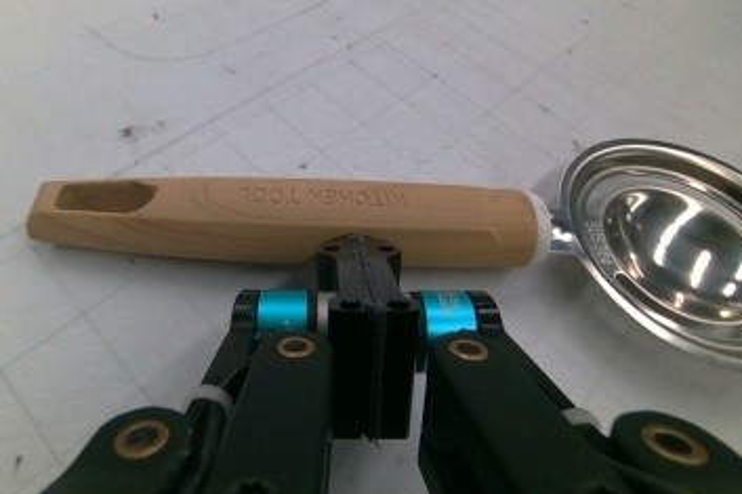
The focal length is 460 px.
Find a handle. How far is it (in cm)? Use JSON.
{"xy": [280, 219], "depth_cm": 10.7}
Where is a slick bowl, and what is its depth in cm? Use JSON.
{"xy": [673, 242], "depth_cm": 13.3}
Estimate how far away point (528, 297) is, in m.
0.122
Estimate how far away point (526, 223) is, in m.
0.112
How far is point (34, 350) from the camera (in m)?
0.100
